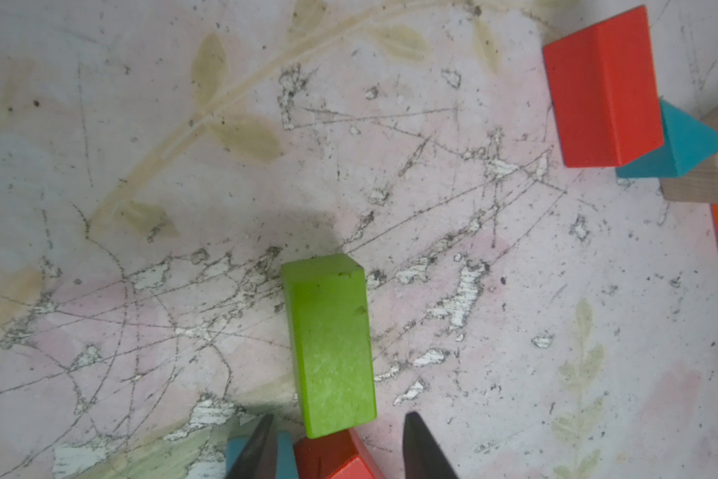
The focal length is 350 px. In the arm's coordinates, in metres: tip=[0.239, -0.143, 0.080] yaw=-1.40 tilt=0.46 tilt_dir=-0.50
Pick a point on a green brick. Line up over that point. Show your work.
Green brick: pixel (330, 345)
Spot straight below the gripper: (311, 367)
Offset right in the image ≈ 0.007 m
Offset up in the image ≈ 0.007 m
Image right, in the arm's axes = (cos(yaw), sin(yaw)) = (cos(-1.40), sin(-1.40)) = (0.170, -0.985)
Image up, in the arm's axes = (-sin(yaw), cos(yaw)) = (0.985, 0.170)
Move = offset right * image right + offset up * image up = 0.007 * (0.170, -0.985) + 0.007 * (0.985, 0.170) = (0.008, -0.006) m
Goal = tip + move = (0.239, -0.143) + (0.008, -0.006) = (0.247, -0.149) m
Distance to move = sqrt(0.008^2 + (-0.006)^2) = 0.010 m
Lined up to begin with (within 0.02 m)? 0.010 < 0.02, so yes
